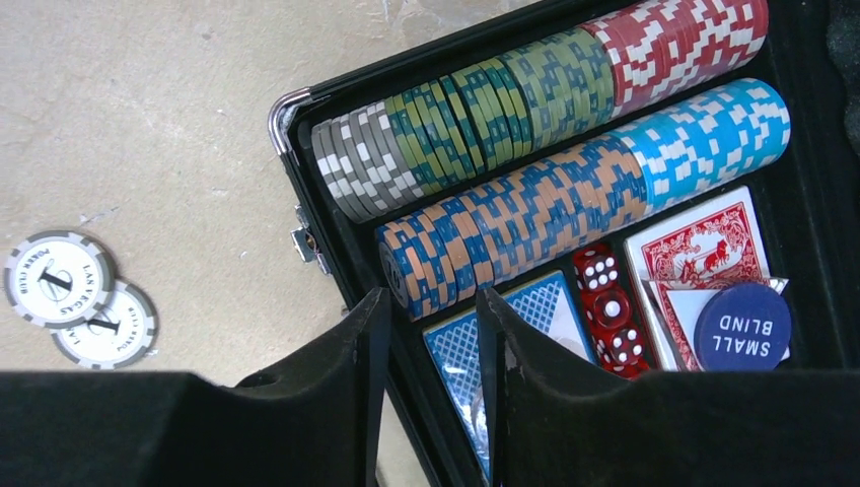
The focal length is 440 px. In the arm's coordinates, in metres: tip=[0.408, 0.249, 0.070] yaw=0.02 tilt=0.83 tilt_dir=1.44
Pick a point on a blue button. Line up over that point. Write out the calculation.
Blue button: pixel (741, 337)
Going straight down, the gripper lands at: (429, 290)
Offset right in the image: about 0.144 m
Offset up in the image: about -0.027 m
Image right, in the arm's axes = (cos(yaw), sin(yaw)) = (cos(0.02), sin(0.02)) = (1.000, 0.020)
Image up, in the arm's axes = (-sin(yaw), cos(yaw)) = (-0.020, 1.000)
Move = offset right * image right + offset up * image up = 0.144 * (1.000, 0.020) + (-0.027) * (-0.020, 1.000) = (0.145, -0.024) m
New position = tip + move = (0.408, 0.249) + (0.145, -0.024) = (0.553, 0.225) m
Distance to move = sqrt(0.145^2 + (-0.024)^2) = 0.147 m
Lined up before moving (within 0.02 m)? 0.147 >= 0.02, so no
